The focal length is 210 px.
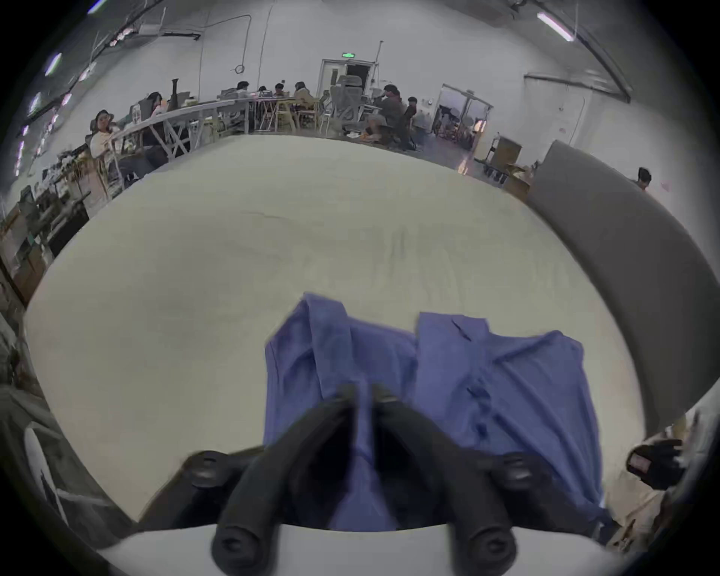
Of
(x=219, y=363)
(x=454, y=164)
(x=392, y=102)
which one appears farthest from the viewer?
(x=454, y=164)

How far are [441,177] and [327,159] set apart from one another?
1.649 ft

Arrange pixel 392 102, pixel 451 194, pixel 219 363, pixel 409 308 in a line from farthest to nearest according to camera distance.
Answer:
pixel 392 102
pixel 451 194
pixel 409 308
pixel 219 363

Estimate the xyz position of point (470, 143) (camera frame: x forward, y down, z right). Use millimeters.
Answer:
(5410, -4821, 3668)

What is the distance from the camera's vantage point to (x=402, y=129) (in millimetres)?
3251

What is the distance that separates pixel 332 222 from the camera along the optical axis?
40.4cm

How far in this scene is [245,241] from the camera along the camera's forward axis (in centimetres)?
32.7

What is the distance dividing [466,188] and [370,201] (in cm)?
60.2

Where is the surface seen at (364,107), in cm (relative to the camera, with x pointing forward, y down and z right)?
(295.8, -328.8, 7.1)

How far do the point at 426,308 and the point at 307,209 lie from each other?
12.29 inches

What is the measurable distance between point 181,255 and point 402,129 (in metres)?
4.281

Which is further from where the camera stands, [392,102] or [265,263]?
[392,102]

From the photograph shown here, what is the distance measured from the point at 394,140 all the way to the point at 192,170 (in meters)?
4.087

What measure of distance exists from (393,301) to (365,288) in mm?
43

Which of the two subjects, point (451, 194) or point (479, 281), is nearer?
point (479, 281)

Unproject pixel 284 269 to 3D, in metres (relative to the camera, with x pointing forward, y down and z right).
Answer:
(0.301, -0.029, -0.112)

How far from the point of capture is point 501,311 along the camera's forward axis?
0.322 metres

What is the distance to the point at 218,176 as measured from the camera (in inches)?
19.98

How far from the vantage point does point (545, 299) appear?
1.233ft

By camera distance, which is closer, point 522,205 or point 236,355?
point 236,355

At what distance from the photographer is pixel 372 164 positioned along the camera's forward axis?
73.8 centimetres

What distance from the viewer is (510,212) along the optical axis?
0.756 meters

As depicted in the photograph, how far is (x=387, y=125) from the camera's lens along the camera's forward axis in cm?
310.3
